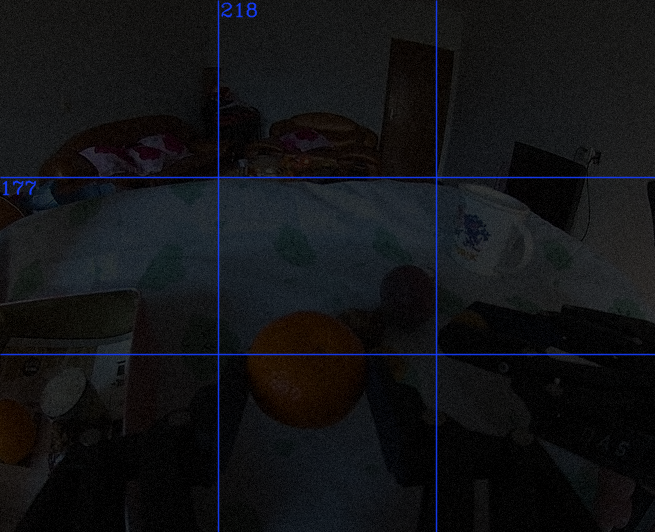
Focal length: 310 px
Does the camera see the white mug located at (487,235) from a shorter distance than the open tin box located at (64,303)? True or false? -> False
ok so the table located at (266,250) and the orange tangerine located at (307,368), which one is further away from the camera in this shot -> The table
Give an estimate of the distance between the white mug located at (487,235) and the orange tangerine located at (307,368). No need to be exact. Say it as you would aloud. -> Thirty-one centimetres
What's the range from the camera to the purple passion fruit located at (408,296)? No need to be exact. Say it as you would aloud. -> Twenty-three centimetres
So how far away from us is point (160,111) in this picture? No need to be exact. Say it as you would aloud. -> Two hundred ninety-three centimetres
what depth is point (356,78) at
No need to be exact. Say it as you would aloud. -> Three hundred sixty centimetres
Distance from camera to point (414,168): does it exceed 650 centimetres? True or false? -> False
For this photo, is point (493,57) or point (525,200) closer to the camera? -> Point (525,200)
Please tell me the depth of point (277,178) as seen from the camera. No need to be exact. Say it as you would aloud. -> One hundred eighty-two centimetres
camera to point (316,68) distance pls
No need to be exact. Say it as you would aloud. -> Three hundred fifty-seven centimetres
